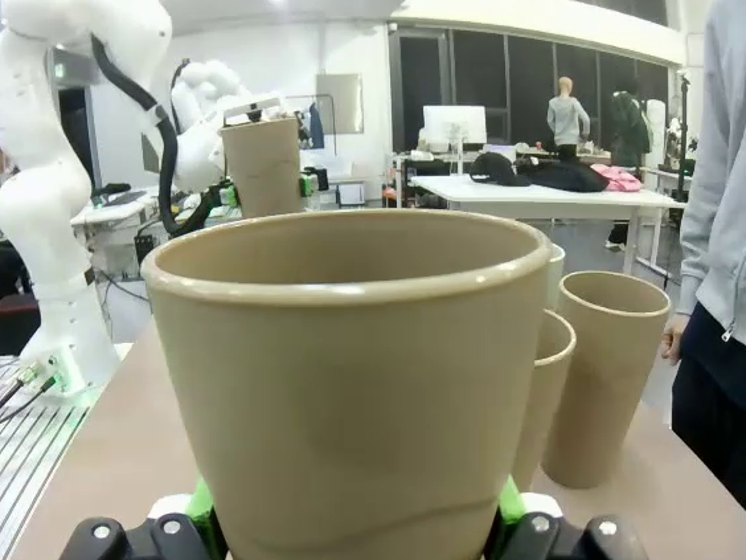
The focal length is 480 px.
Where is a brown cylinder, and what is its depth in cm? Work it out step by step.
Pixel: (262, 150)
Endpoints: (229, 173), (298, 164)
Apparent size = sqrt((298 - 229)^2 + (173 - 164)^2) = 70 px
Physical size: about 7.7 cm
Distance from the camera = focal length * physical size / apparent size = 480 * 7.7 / 70 = 52.8 cm
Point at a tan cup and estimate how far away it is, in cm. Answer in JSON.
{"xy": [611, 347], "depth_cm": 27.3}
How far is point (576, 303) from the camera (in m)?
0.284
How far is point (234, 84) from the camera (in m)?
2.073
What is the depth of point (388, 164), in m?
6.198
